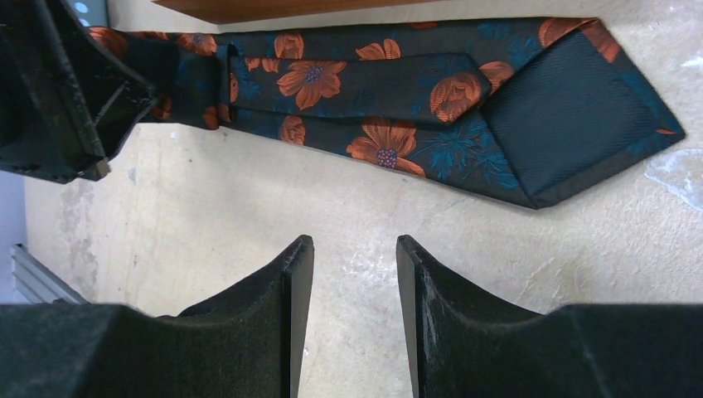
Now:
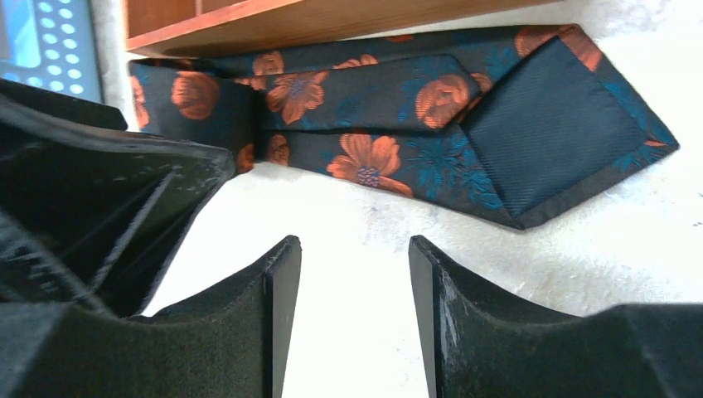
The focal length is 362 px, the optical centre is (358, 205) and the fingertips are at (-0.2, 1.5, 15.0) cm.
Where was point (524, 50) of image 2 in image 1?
[546, 40]
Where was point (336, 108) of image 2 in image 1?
[351, 98]
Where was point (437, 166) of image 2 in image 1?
[450, 148]
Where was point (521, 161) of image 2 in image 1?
[538, 144]
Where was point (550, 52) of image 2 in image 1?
[571, 43]
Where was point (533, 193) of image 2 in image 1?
[548, 175]
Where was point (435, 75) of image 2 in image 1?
[450, 72]
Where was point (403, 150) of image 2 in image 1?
[419, 132]
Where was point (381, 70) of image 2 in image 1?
[398, 65]
